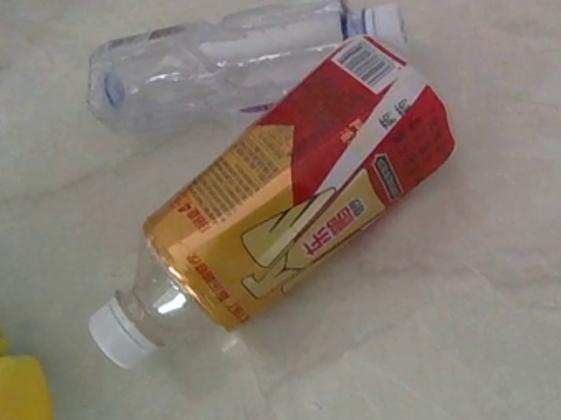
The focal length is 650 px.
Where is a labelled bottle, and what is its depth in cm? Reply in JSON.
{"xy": [176, 75], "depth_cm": 36.0}
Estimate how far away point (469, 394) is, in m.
0.27
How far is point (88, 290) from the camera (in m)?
0.35
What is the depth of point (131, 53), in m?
0.36
